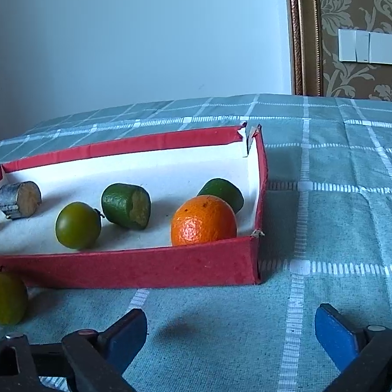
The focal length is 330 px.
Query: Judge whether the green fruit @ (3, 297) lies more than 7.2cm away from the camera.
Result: Yes
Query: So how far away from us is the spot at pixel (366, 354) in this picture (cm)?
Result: 6.8
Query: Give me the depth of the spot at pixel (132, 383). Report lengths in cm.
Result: 13.0
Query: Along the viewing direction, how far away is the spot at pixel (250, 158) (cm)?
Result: 30.4
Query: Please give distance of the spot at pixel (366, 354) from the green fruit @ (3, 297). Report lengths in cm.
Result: 18.6
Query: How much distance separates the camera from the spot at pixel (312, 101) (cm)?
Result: 53.0
